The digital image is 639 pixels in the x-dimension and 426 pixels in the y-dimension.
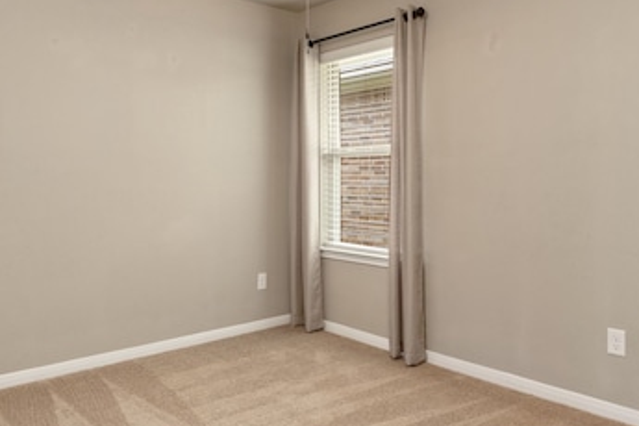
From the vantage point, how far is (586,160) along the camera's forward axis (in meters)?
3.04

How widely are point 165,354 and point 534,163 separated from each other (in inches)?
99.7

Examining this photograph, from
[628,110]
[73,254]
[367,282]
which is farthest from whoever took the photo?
[367,282]

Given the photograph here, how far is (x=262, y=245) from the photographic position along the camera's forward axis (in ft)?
14.7

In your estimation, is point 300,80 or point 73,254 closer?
point 73,254

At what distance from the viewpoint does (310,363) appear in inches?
148

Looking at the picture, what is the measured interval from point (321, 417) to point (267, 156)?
2097 millimetres

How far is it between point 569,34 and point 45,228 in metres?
3.05

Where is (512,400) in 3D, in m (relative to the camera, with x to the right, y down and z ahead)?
(0.99, 0.96, 3.23)

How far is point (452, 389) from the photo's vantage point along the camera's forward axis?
3362mm

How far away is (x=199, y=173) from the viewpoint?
4.07 metres

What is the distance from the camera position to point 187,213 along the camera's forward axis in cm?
402

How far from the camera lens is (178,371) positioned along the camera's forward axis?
3567 mm

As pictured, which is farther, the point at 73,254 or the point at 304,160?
the point at 304,160

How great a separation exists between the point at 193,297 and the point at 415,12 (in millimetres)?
2382

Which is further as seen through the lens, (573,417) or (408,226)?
(408,226)

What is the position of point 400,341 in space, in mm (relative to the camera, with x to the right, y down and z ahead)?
(505, 804, 3862)

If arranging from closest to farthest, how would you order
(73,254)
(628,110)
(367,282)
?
1. (628,110)
2. (73,254)
3. (367,282)

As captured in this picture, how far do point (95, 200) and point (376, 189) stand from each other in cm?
191

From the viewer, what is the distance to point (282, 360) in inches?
150

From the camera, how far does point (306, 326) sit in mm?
4464

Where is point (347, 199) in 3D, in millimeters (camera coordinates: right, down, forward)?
(199, -113, 4481)

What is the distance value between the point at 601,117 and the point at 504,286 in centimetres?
104
